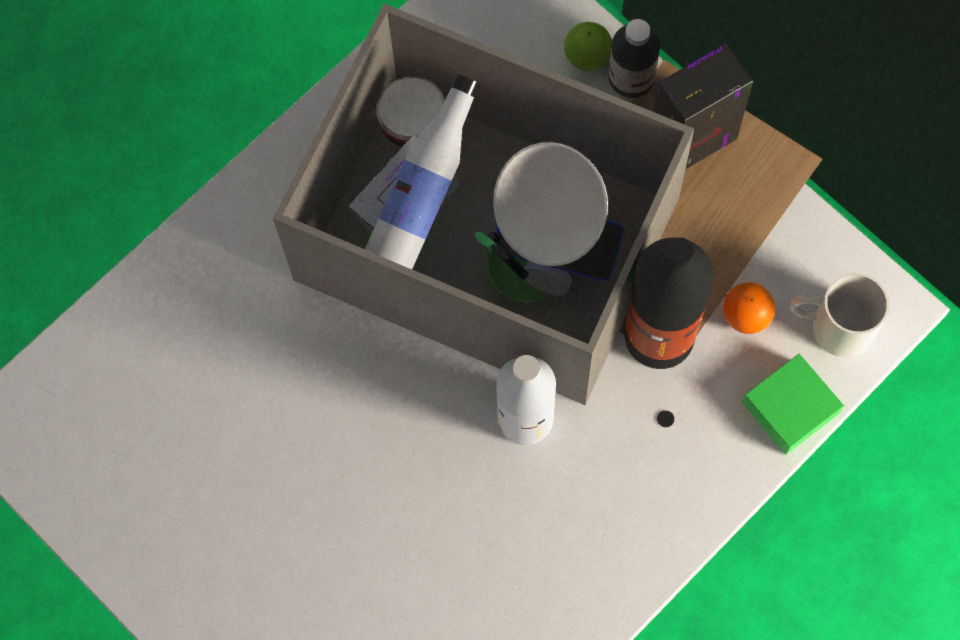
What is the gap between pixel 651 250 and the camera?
217.4 cm

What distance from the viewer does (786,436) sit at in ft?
7.632

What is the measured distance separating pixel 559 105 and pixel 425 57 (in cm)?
18.0

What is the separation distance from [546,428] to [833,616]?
0.904m

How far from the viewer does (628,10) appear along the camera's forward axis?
3.315m

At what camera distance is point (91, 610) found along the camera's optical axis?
3.049 metres

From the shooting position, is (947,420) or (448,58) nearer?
(448,58)

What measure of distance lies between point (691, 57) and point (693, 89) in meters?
0.963

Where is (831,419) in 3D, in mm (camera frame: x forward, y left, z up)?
(2365, -430, -122)

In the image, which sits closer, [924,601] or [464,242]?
[464,242]

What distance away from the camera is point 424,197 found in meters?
2.234

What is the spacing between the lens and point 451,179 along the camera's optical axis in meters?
2.256

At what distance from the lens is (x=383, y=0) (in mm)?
3368

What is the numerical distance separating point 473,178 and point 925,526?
3.481ft

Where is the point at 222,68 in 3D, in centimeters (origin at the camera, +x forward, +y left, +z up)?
(333.3, 44.4, 43.3)

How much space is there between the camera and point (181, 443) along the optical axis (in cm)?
237.4

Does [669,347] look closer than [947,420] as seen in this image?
Yes
